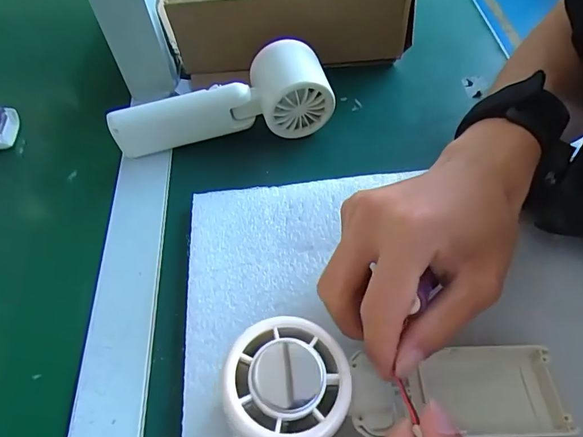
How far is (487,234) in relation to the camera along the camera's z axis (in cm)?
19.9

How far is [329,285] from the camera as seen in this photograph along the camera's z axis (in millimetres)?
210

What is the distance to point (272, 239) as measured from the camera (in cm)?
28.8

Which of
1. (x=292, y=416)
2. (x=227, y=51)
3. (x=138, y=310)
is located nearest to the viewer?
(x=292, y=416)

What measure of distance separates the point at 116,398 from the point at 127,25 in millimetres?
263

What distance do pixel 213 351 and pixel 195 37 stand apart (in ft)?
0.850

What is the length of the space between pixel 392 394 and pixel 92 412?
164 mm

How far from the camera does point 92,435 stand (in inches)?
9.28

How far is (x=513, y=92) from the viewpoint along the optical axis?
25.9 centimetres

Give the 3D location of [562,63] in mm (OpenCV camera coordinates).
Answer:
(183, -105, 297)

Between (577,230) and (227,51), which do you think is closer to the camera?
(577,230)

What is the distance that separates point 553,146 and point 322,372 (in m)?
0.191

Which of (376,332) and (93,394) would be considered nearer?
(376,332)

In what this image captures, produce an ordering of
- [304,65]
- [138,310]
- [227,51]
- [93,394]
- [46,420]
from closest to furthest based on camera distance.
1. [93,394]
2. [138,310]
3. [304,65]
4. [227,51]
5. [46,420]

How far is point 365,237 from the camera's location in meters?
0.204

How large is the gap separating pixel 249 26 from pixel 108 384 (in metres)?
0.280

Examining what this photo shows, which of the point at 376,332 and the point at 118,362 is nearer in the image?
the point at 376,332

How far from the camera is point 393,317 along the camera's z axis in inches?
7.39

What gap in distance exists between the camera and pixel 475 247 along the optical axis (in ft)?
0.649

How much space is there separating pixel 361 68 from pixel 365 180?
0.139 m

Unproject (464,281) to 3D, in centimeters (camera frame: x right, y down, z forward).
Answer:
(7.8, 2.9, 19.8)

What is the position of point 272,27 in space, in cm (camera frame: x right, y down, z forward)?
(-1.5, -15.5, 35.5)

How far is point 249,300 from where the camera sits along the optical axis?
0.266 m
